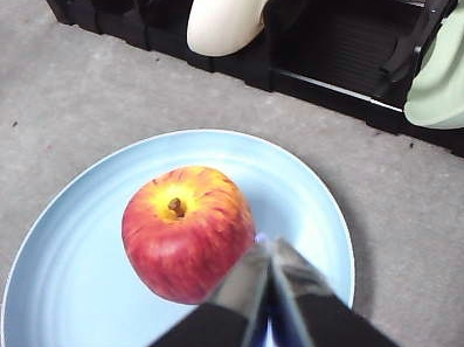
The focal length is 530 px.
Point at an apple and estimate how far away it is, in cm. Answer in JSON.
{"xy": [187, 223], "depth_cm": 25.9}
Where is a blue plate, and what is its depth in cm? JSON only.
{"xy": [76, 297], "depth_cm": 31.9}
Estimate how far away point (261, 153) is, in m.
0.34
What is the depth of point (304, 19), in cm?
41.4
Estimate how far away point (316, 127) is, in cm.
37.5
